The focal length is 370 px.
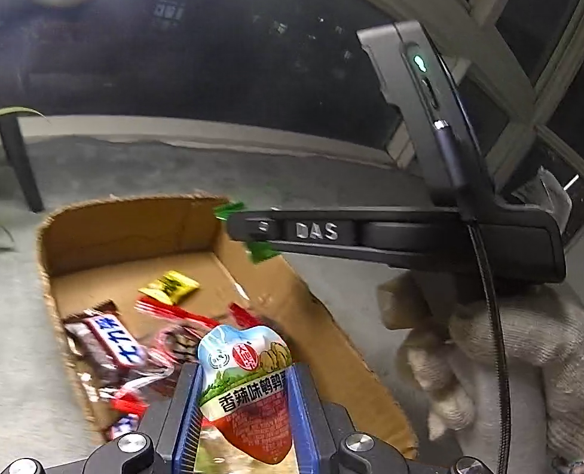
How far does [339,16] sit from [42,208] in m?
0.522

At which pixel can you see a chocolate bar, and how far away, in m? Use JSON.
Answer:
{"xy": [110, 345], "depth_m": 0.190}

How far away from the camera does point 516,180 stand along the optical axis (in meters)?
1.303

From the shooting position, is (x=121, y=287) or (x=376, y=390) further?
(x=121, y=287)

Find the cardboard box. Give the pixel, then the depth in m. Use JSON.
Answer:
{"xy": [128, 240], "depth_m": 0.279}

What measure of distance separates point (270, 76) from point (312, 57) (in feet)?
0.278

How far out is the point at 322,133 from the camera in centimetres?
72.5

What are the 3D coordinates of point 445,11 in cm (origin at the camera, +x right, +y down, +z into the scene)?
(29.9, -42.9, 55.7)

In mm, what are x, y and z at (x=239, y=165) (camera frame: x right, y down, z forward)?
(-74, -103, 523)

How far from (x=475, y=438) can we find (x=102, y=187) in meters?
0.392

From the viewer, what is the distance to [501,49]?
73.9cm

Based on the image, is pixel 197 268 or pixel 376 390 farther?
pixel 197 268

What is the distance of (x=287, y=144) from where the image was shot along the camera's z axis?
2.132 ft

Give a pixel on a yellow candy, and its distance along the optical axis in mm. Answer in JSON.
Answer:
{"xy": [170, 286], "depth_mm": 276}

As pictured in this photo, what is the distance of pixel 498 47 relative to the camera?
72.6cm

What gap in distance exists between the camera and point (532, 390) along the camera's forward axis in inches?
4.96

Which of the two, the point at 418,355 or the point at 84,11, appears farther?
the point at 84,11

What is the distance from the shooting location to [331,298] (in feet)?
1.257

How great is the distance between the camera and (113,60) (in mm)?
393

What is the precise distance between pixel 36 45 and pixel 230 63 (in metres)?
0.275
